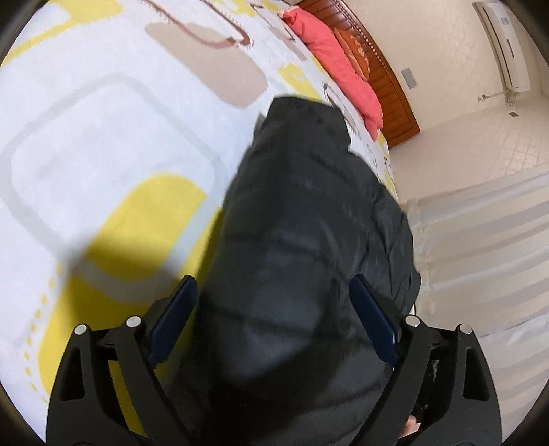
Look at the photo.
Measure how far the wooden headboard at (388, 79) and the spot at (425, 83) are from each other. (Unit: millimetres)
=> 339
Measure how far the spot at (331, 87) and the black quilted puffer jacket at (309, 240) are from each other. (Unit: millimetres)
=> 827
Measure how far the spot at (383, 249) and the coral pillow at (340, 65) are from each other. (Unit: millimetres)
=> 1055
